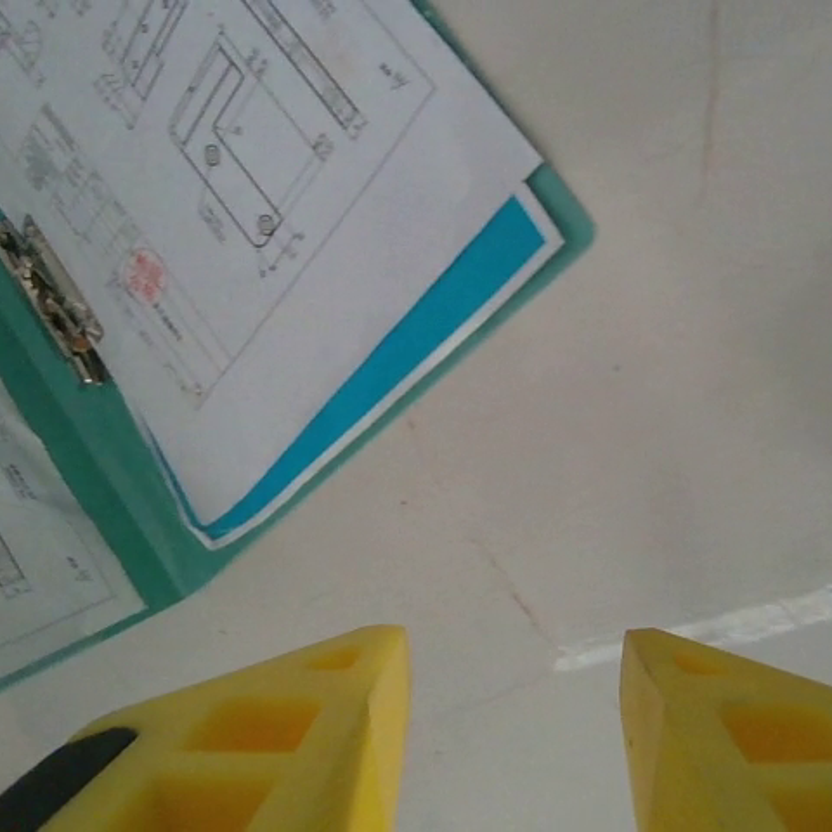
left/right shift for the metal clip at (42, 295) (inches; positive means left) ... +9
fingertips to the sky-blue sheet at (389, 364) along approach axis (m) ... 0.15
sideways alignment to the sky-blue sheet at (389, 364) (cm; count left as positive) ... +4
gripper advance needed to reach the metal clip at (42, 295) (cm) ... 24
